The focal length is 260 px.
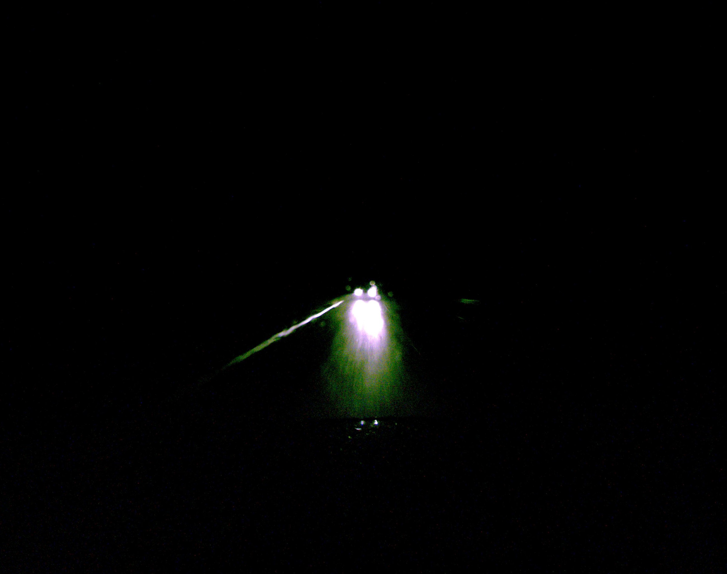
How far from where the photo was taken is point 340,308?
60.5 feet

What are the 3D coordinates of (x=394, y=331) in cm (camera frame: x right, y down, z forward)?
(106, 151, 922)

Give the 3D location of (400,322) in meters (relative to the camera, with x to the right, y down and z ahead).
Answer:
(1.60, 1.46, 11.38)

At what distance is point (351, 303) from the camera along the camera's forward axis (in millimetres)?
23451

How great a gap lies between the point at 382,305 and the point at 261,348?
46.0 feet

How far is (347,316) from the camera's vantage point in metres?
13.7

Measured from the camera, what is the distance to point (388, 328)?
996 centimetres

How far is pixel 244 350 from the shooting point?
637cm

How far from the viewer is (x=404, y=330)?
9502 mm

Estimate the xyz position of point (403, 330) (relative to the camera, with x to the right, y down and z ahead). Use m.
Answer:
(1.43, 1.50, 9.54)

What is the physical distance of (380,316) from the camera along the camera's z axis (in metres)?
13.8

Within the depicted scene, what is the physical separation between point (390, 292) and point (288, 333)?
32.9 m

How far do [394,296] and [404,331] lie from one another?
21553 mm

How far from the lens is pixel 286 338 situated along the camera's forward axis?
28.0ft

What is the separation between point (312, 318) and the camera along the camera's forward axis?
41.1 ft

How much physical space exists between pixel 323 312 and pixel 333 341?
7.81 metres
